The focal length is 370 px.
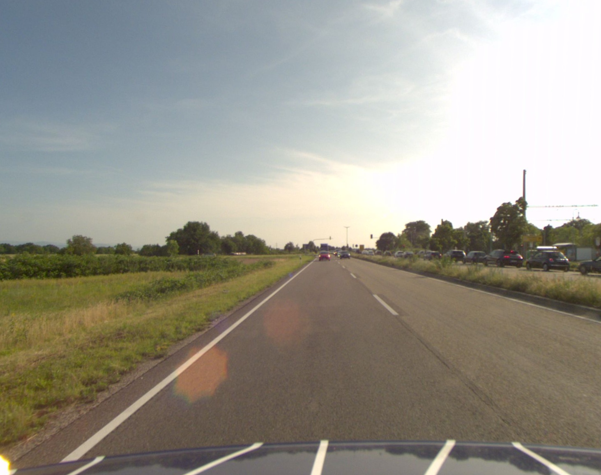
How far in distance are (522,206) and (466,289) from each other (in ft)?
103

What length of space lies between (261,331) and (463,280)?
10657 millimetres

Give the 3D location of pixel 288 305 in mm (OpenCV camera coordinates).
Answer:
(-318, 2092, 11377)

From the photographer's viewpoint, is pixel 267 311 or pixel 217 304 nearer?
pixel 267 311

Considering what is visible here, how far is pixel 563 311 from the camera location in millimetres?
8319

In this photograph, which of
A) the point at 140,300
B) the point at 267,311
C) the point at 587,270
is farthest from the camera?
the point at 587,270

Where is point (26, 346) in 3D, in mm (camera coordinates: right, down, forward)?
(-6304, 2540, 9046)

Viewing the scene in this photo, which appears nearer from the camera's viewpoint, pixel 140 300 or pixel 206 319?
pixel 206 319

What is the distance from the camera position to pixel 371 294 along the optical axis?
13531 mm

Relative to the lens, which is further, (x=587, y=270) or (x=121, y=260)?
(x=121, y=260)

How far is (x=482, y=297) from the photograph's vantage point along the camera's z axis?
37.9 feet

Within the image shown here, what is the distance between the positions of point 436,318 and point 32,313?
1582 cm

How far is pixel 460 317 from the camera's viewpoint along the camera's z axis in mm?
8573

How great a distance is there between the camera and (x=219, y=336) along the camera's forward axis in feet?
25.0

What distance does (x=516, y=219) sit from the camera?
3958 centimetres

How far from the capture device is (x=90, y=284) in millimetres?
24267

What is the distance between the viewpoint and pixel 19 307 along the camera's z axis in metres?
17.1

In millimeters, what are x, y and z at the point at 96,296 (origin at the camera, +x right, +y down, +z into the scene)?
(-10053, 2990, 19245)

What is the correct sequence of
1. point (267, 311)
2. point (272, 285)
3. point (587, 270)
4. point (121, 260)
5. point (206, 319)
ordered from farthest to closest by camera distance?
point (121, 260) > point (587, 270) > point (272, 285) > point (267, 311) > point (206, 319)

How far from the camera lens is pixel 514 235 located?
39060 millimetres

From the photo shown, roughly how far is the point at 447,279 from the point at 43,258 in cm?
3476

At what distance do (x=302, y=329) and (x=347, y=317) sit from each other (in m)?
1.68

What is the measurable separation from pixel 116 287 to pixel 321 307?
17309mm
